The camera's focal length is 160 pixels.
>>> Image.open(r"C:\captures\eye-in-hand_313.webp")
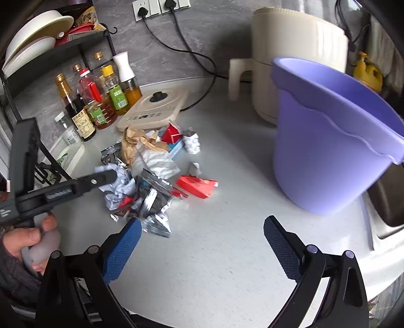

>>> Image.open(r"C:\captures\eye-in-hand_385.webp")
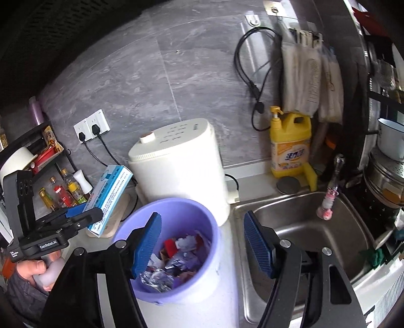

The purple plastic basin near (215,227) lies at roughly 0.213 m from the camera.
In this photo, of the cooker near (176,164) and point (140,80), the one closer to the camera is the cooker near (176,164).
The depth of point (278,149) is 0.425 m.
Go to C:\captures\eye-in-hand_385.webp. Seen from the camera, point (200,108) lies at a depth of 0.442 m.
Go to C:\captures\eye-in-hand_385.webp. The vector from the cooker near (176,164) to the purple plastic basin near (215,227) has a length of 0.132 m.
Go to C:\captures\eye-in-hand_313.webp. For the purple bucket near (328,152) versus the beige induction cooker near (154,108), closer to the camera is the purple bucket.
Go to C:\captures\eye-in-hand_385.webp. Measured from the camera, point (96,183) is 0.606 m away.
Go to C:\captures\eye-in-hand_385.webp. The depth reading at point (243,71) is 0.367 m.
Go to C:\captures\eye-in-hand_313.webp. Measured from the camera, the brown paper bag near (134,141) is 0.224 m away.
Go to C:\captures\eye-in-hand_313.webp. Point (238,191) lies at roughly 0.220 m from the camera.
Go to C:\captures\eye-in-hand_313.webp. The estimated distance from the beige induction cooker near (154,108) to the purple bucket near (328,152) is 0.388 m.
